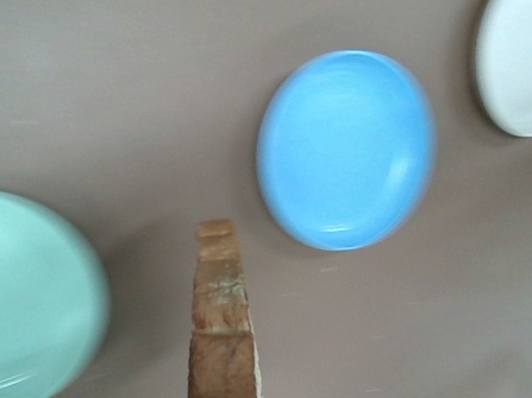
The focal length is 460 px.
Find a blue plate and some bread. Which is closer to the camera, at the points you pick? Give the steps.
Blue plate: at (346, 140), depth ≈ 47.9 cm
Bread: at (225, 376), depth ≈ 11.8 cm
Comparison: 11.8 < 47.9
Closer to the camera: bread
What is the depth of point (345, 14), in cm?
44.9
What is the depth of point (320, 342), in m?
0.545
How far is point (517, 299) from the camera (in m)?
0.651
